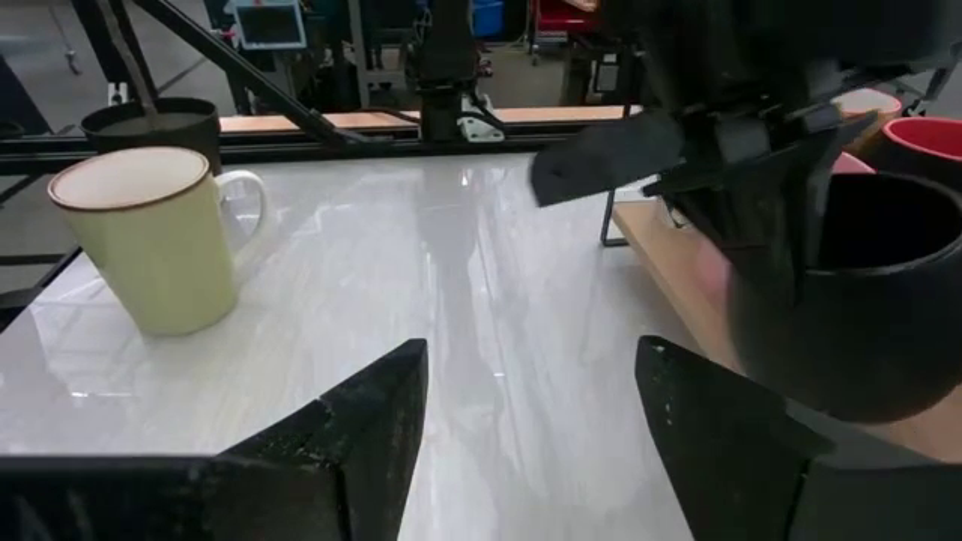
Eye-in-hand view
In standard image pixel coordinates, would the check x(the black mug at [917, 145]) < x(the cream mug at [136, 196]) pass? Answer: No
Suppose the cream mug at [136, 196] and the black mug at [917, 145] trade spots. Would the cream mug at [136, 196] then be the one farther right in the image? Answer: Yes
